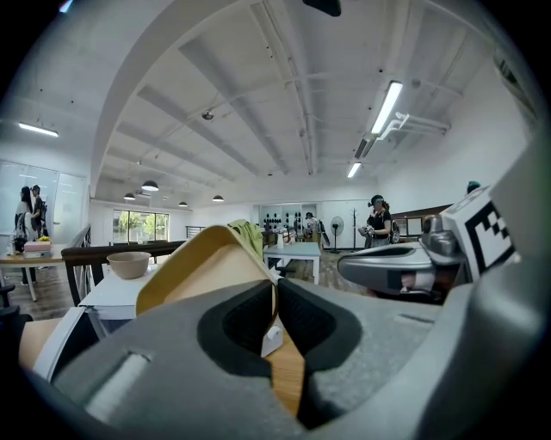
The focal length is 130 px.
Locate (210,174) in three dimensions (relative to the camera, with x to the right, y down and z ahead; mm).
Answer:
(-2771, -1888, 5179)

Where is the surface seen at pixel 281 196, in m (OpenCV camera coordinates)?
(0.303, -0.907, 5.572)

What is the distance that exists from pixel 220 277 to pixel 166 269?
75 millimetres

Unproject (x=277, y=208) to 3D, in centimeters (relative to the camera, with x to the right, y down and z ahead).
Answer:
(15.5, -38.4, 564.0)

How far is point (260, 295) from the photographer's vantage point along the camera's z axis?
0.282 feet

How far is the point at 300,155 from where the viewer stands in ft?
14.038

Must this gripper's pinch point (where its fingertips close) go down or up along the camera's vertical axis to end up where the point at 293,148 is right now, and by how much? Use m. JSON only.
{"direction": "up", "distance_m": 2.288}

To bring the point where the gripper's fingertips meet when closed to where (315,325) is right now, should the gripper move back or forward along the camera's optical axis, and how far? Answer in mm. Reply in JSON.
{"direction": "back", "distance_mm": 46}

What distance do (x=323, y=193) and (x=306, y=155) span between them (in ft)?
6.436

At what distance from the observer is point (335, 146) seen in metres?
3.496

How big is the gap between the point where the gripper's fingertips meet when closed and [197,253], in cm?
10.7

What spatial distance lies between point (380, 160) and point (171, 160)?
7234 millimetres

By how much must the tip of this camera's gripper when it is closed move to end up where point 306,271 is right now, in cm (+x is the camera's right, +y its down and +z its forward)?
(78.7, 128.2, 284.3)

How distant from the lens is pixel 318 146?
361.7cm

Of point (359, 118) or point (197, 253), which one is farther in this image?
point (359, 118)

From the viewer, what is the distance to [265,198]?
5.687 meters

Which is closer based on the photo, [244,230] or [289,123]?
[244,230]

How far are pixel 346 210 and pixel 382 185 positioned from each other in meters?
1.790

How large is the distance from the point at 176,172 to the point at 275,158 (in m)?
4.005

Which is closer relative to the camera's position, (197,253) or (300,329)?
(300,329)

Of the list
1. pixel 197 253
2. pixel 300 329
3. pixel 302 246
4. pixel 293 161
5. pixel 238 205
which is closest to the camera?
pixel 300 329

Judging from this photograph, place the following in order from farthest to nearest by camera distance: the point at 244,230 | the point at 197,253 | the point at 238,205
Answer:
1. the point at 238,205
2. the point at 244,230
3. the point at 197,253

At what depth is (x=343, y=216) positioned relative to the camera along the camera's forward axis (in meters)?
4.981

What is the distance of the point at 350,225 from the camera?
16.009 feet

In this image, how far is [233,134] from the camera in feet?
10.604

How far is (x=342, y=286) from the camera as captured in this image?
2.102m

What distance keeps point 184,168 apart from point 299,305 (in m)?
5.894
